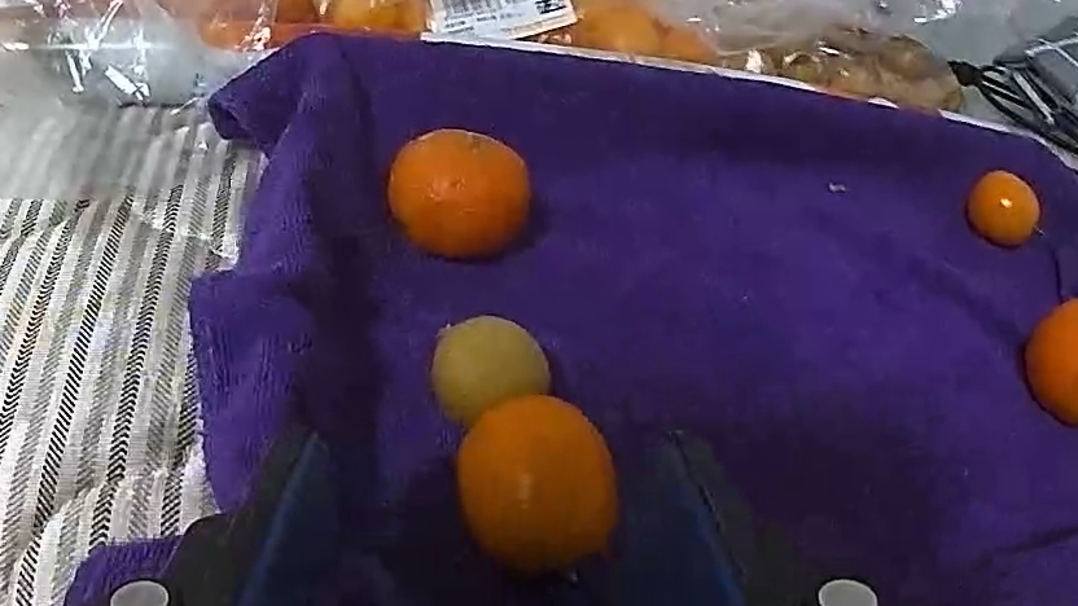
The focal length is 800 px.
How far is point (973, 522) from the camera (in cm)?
18.0
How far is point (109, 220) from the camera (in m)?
0.224
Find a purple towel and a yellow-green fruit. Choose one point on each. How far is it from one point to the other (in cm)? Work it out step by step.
Purple towel: pixel (765, 251), depth ≈ 25.8 cm
Yellow-green fruit: pixel (491, 367), depth ≈ 16.9 cm
Offset across the image ≈ 9.5 cm
Depth offset = 25.8 - 16.9 = 8.9 cm
Distance = √(offset across the image² + depth offset²) = √(9.5² + 8.9²) = 13.0 cm
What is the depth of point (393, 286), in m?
0.214
